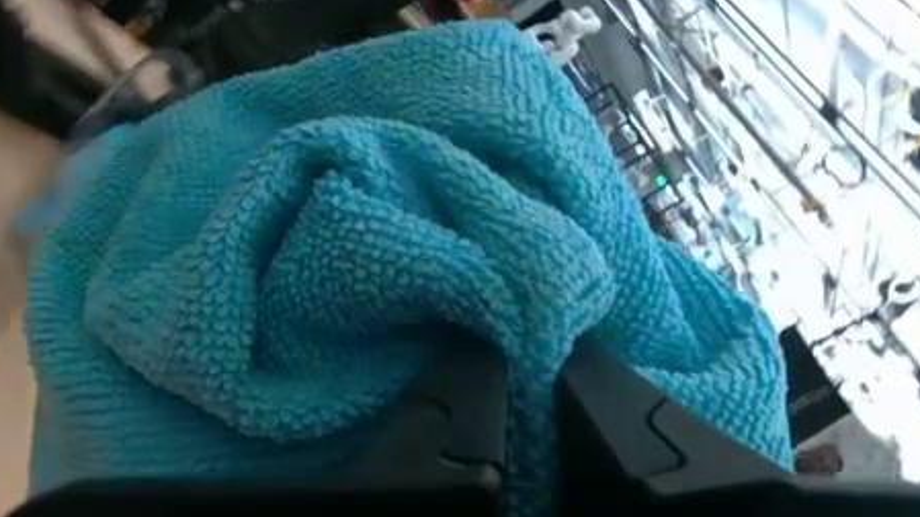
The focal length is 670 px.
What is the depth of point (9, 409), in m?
0.324
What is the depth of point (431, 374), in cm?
8.1
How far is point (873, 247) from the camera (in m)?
4.310
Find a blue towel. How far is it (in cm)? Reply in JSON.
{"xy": [378, 189], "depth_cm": 9.7}
